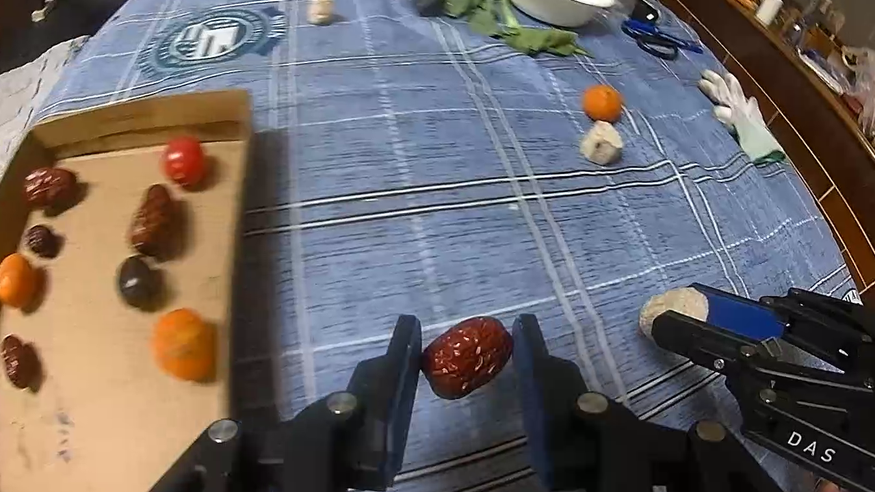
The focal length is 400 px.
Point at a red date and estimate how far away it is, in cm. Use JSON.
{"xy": [467, 359], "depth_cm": 10.6}
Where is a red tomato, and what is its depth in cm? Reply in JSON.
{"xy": [184, 160], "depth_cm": 18.4}
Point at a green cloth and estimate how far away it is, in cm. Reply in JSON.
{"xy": [510, 19], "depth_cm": 39.4}
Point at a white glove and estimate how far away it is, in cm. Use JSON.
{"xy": [741, 117], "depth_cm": 37.2}
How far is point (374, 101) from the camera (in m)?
0.277
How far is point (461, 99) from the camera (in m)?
0.298
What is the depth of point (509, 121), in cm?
29.6
